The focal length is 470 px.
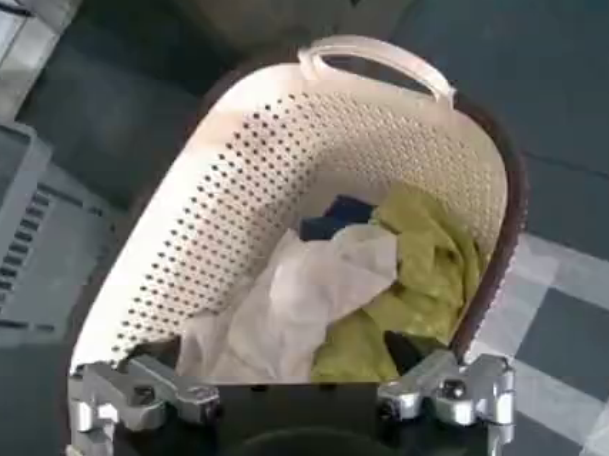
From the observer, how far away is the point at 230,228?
0.51 meters

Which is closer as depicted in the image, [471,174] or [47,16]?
[471,174]

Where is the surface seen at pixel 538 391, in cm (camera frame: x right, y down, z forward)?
(21.1, 14.9, 44.6)

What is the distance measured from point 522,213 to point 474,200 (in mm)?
158

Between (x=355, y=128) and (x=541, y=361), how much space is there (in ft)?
0.91

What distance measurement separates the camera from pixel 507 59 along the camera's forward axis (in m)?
0.55

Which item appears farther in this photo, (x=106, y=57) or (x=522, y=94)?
(x=106, y=57)

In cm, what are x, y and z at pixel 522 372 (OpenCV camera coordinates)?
(20.1, 13.5, 45.5)

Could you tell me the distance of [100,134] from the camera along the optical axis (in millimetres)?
870

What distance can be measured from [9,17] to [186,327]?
0.80 meters

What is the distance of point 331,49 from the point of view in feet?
1.17

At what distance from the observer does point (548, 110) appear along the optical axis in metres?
0.51

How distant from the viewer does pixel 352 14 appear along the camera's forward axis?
56.8 centimetres

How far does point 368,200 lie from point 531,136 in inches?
7.06

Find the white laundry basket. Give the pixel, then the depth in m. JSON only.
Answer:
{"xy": [238, 208], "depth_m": 0.506}

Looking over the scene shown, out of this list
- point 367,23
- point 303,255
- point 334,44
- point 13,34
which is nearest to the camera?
point 334,44

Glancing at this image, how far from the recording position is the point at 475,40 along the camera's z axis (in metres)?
0.57

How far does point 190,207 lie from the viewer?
18.14 inches
